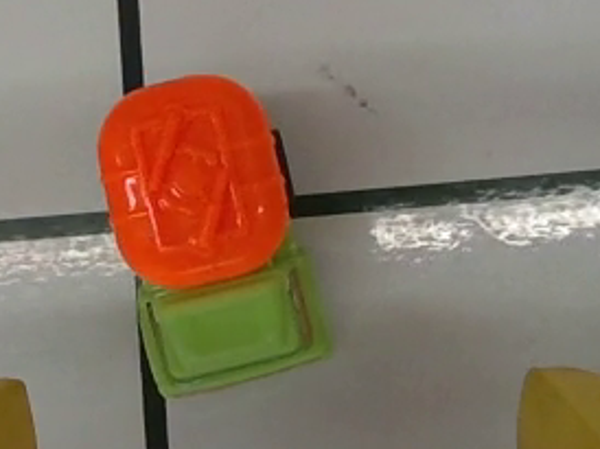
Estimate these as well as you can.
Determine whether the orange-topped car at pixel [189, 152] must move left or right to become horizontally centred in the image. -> Right.
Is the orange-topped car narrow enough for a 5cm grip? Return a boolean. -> True
